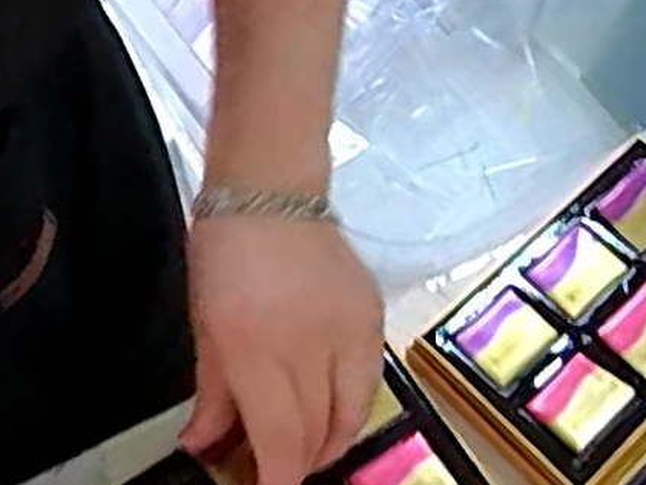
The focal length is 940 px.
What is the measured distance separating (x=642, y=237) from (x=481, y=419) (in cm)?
12.3

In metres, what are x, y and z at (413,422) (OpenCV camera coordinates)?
(0.041, 0.082, 0.430)

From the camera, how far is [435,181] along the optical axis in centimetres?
103.9

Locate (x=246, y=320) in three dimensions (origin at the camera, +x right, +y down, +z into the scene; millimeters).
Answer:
(-28, 28, 345)

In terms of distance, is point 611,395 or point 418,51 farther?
point 418,51

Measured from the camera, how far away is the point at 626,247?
0.466 meters

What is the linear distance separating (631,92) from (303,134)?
28.42 inches

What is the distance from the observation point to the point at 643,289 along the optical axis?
1.485ft

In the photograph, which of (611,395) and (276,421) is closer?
(276,421)

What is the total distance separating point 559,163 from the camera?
1.011m

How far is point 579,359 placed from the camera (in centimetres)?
43.9

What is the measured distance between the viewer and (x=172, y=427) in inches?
18.36

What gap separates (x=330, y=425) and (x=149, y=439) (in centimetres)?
13.5

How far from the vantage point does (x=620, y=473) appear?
1.367ft

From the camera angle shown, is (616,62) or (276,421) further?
(616,62)

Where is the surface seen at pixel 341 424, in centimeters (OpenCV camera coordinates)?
(0.7, 7.1, 37.2)

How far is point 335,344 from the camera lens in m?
0.360

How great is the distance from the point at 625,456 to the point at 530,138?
2.126 feet

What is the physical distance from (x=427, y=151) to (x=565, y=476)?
659 mm

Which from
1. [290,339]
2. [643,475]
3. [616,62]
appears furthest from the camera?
[616,62]

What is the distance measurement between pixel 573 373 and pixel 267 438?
162mm

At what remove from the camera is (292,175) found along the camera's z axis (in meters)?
0.390

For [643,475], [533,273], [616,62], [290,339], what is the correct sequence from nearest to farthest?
[290,339]
[643,475]
[533,273]
[616,62]
